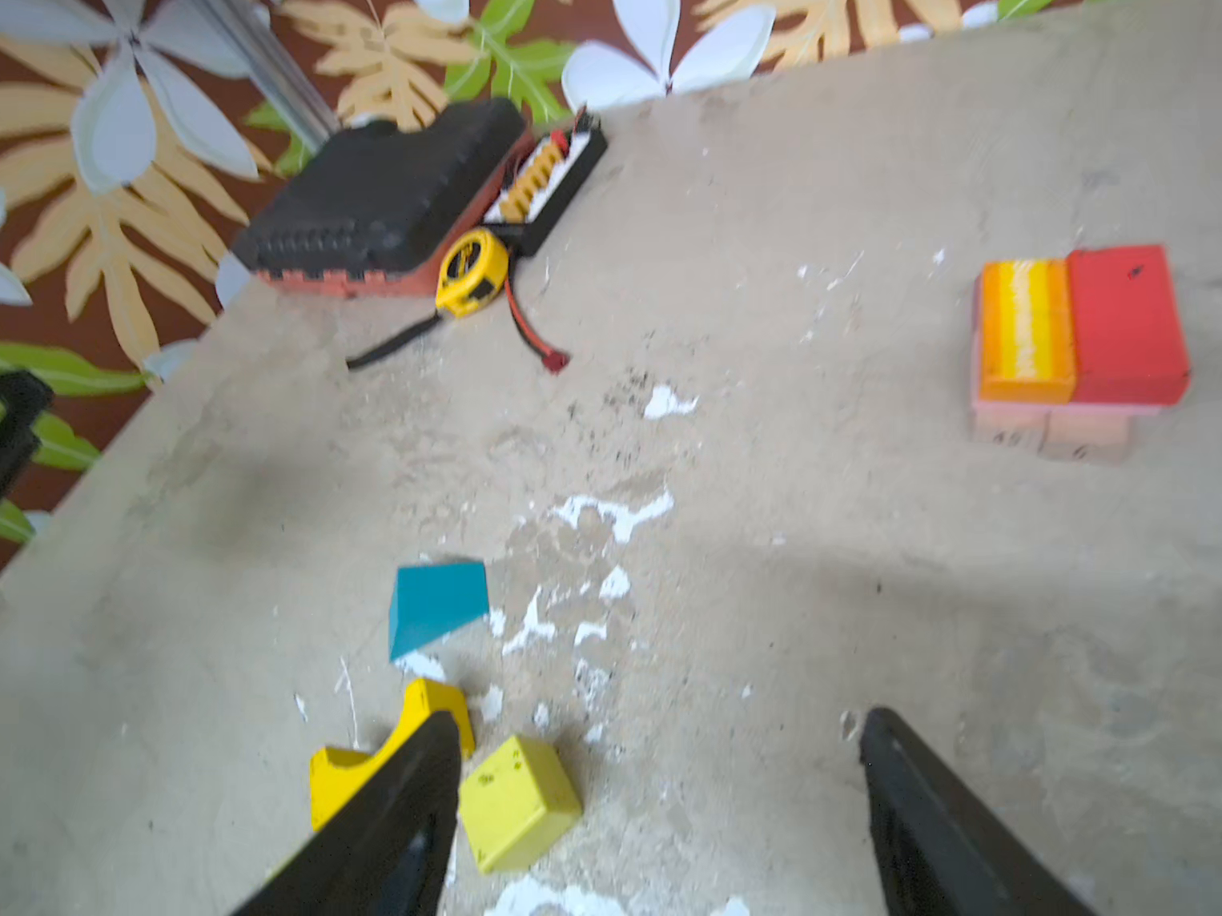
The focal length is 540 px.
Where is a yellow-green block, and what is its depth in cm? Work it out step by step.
Position in the image: (517, 807)
Edges: (478, 767), (550, 847)
Size in pixels = √((550 - 478)² + (847 - 767)²) = 108 px
Actual size ≈ 3.8 cm
Depth = focal length × actual size / size in pixels = 540 × 3.8 / 108 = 19.0 cm
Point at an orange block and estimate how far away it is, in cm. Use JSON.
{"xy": [1024, 290], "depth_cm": 21.0}
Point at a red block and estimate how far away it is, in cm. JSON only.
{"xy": [1131, 350], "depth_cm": 18.4}
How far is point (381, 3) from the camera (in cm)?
56.2
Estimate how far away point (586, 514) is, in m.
0.281
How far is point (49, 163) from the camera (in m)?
0.500
